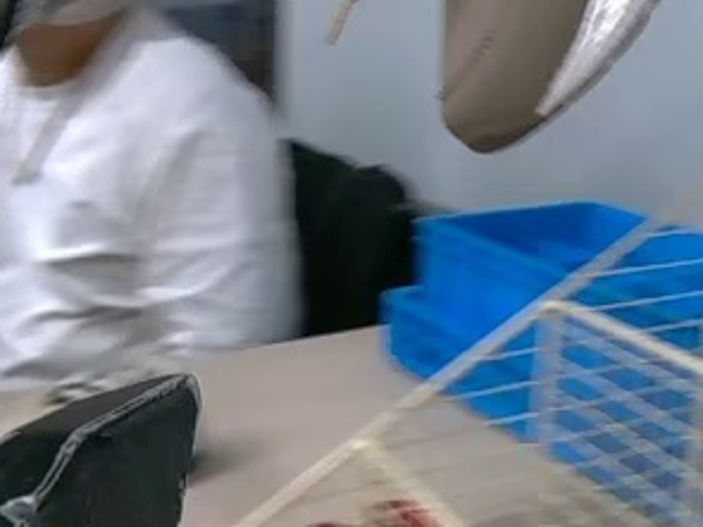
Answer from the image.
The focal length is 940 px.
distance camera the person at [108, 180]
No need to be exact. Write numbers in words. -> ninety-three centimetres
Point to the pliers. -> pliers not visible
